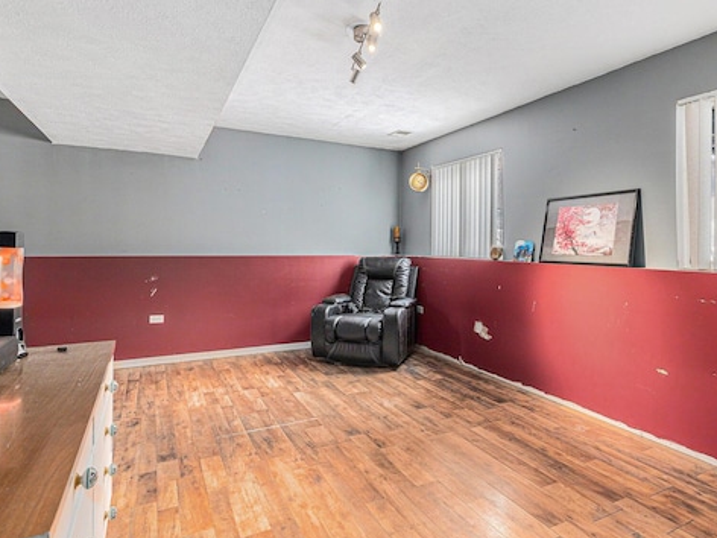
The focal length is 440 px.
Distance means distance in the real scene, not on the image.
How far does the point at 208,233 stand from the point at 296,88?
207 centimetres

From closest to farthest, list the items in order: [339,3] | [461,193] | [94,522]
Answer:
[94,522] < [339,3] < [461,193]

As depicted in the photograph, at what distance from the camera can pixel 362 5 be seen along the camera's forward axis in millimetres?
2303

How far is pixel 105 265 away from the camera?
4569 millimetres

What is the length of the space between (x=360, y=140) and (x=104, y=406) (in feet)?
13.9

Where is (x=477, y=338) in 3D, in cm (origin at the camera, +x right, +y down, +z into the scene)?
(117, 66, 422)

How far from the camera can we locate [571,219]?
3.38 metres

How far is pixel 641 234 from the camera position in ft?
9.51

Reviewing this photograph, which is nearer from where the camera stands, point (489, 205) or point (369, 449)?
point (369, 449)

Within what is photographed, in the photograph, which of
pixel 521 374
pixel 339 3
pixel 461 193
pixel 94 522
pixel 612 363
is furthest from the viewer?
pixel 461 193

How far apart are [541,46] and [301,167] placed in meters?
3.26

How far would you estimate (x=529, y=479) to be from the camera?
2277mm

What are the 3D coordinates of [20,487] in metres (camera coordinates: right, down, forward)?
(-0.62, 0.40, 0.91)

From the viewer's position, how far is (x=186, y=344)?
485cm

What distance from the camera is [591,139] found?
3.23 meters

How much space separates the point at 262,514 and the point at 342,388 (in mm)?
1770

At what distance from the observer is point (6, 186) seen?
432cm

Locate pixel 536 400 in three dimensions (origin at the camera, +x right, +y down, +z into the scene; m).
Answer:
(1.43, 1.04, 3.43)

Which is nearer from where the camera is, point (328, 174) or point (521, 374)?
point (521, 374)

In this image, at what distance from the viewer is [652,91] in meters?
2.79

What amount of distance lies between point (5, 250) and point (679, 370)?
145 inches

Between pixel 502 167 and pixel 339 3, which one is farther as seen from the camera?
pixel 502 167

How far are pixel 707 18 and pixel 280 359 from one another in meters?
4.49
